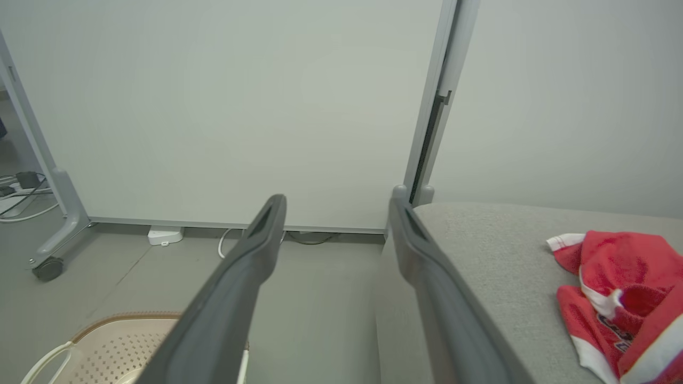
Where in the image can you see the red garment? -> (x=613, y=287)
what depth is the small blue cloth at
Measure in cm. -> not in this picture
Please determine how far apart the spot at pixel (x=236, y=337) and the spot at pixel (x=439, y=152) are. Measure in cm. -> 68.8
